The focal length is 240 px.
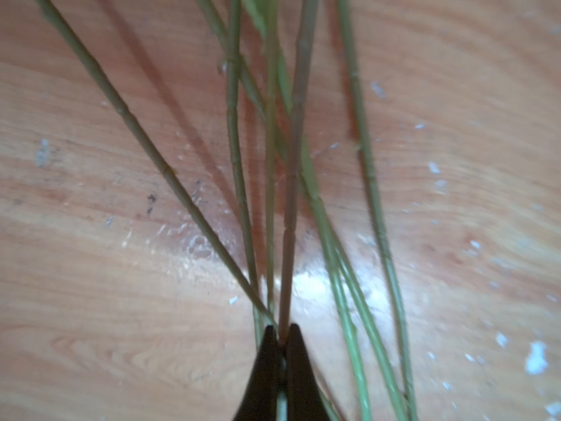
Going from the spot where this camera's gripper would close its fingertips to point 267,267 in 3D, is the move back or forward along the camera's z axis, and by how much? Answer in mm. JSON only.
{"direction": "forward", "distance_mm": 19}

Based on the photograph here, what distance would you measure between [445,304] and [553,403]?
0.098m

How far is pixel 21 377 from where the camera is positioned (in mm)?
137

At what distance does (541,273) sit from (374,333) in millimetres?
84

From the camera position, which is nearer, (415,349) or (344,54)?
(344,54)

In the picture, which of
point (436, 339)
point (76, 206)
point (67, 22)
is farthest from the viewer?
point (436, 339)

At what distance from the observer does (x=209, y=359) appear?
0.435 ft

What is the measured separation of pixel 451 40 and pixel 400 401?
171 mm

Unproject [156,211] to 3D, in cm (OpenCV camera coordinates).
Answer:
(-5.7, 0.0, 10.8)

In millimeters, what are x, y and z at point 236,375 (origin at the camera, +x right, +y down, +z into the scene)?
(-25, 87, 136)

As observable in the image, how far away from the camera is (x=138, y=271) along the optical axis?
0.117 m

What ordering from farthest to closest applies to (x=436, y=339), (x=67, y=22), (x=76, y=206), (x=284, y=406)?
(x=436, y=339)
(x=76, y=206)
(x=67, y=22)
(x=284, y=406)

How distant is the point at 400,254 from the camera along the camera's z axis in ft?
0.373

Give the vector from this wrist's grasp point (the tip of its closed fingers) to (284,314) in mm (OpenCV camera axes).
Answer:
(3, 2, 26)

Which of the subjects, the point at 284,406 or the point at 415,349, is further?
the point at 415,349

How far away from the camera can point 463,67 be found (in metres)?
0.090

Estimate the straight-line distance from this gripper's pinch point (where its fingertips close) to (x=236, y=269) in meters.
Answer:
0.035

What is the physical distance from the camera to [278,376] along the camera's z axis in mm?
72

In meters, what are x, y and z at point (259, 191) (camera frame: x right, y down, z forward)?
(-0.009, -0.008, 0.105)

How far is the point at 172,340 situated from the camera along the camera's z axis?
0.424 feet

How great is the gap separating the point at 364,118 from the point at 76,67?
0.382ft

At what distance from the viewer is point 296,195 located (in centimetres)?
10.5

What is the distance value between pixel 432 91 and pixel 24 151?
0.569 ft

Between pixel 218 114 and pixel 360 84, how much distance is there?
5.8cm

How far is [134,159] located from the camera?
0.332 ft

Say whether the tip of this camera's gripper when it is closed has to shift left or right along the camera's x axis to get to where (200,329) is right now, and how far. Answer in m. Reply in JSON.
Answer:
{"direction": "left", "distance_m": 0.042}
